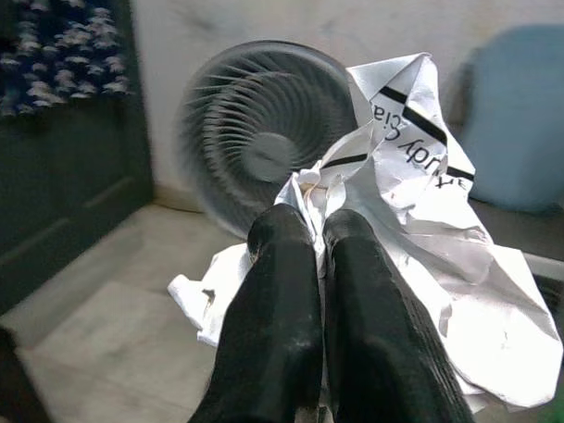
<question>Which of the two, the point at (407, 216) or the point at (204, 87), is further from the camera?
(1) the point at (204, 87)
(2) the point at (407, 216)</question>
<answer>(1) the point at (204, 87)</answer>
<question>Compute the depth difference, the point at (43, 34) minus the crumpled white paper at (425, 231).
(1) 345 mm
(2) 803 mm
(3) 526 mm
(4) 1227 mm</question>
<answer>(2) 803 mm</answer>
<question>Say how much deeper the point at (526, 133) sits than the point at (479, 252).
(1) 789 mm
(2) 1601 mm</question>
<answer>(1) 789 mm</answer>
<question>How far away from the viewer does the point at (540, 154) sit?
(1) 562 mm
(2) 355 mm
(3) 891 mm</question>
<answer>(3) 891 mm</answer>
